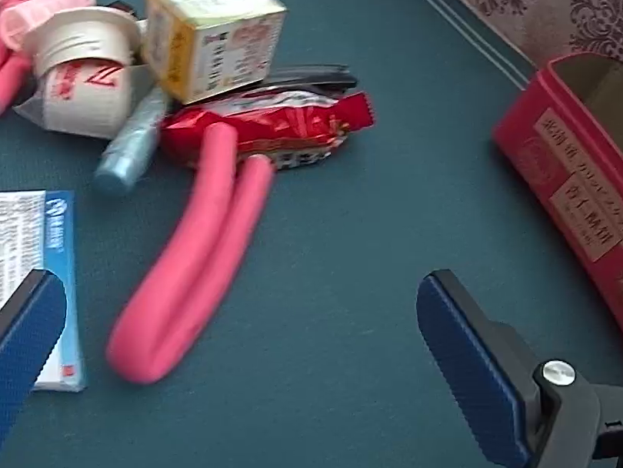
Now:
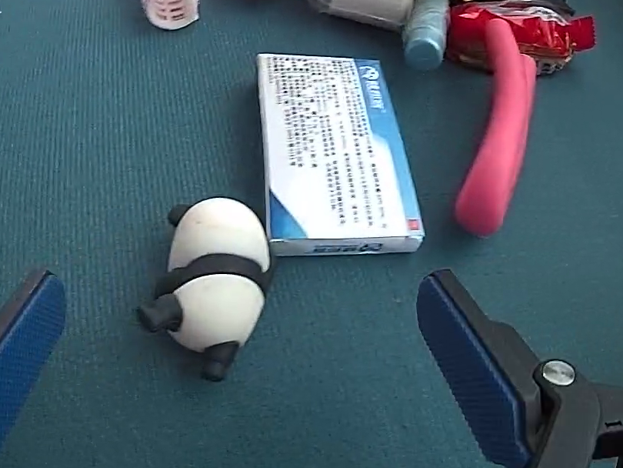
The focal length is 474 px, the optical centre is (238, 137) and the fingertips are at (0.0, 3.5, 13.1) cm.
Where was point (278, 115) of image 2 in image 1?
out of view
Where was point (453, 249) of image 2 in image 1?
[126, 390]
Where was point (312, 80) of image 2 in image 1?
out of view
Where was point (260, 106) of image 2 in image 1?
out of view
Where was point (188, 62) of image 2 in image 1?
out of view
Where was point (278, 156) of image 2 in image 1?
out of view
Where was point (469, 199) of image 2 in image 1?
[117, 346]
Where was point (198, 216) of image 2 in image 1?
out of view
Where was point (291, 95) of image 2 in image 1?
out of view
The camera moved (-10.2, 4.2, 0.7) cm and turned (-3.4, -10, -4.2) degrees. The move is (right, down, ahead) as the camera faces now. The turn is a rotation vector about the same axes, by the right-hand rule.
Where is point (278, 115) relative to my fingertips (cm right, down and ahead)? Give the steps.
In image 1: out of view, so can't triangulate
Depth ≈ 17.9 cm
Right of the camera = (x - centre x) × depth / focal length = (278 - 238) × 17.9 / 474 = 1.5 cm
Down from the camera = (y - centre y) × depth / focal length = (115 - 137) × 17.9 / 474 = -0.8 cm
From the fingertips = (right, down, depth) - fingertips = (1.5, -0.8, 17.9) - (0.0, 3.5, 13.1) = (1.5, -4.3, 4.8) cm
Between the fingers? no
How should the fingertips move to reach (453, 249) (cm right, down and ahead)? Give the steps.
In image 1: (126, 390)
Lens distortion: too large to triangulate
Depth ≈ 16.7 cm
Right of the camera ≈ 8.3 cm
Down from the camera ≈ 4.3 cm
From the fingertips = (right, down, depth) - fingertips = (8.3, 4.3, 16.7) - (0.0, 3.5, 13.1) = (8.3, 0.8, 3.6) cm
Between the fingers? no
